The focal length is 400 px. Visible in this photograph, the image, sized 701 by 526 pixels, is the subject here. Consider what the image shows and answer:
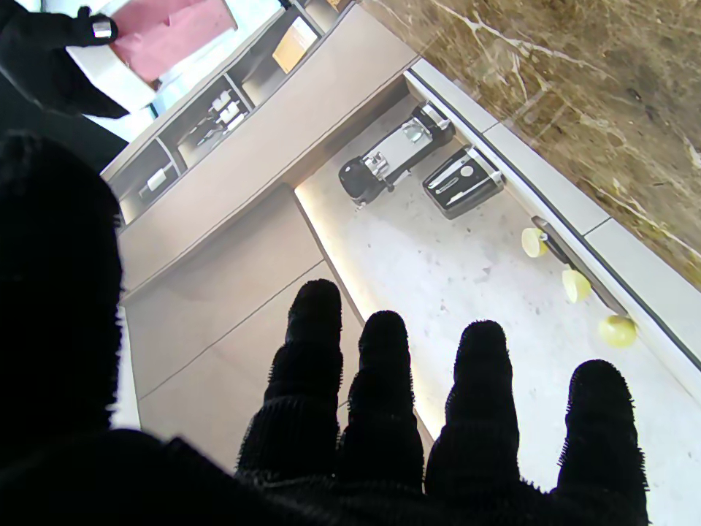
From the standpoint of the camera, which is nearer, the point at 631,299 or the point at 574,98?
the point at 574,98

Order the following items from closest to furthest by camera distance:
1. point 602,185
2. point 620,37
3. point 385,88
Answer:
point 620,37 → point 602,185 → point 385,88

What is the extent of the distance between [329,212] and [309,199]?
2.27 inches

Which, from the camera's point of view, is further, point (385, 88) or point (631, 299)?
point (385, 88)

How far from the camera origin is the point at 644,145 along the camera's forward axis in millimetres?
308

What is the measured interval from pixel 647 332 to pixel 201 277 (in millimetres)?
795

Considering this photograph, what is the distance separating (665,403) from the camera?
47.2 centimetres

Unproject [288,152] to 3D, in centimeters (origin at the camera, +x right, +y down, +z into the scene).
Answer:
(-13.6, -24.4, 88.8)

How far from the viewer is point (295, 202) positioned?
832mm

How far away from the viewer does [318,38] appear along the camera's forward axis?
97.8 centimetres

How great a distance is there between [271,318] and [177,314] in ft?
0.783

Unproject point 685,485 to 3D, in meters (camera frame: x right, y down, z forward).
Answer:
(0.384, 0.256, 0.440)

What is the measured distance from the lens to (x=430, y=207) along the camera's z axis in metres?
0.661

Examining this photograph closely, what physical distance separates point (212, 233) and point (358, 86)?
1.493ft

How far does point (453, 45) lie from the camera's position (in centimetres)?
51.2

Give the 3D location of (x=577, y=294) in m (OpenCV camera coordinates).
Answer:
(0.312, 0.043, 0.542)

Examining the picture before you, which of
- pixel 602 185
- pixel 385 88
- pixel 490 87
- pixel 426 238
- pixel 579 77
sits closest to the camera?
pixel 579 77

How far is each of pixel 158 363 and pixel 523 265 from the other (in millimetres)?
731

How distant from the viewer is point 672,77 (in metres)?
0.235

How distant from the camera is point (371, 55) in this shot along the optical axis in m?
0.884

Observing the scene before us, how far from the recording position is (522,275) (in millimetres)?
574

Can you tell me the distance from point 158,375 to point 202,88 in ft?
2.435

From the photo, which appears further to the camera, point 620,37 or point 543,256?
point 543,256
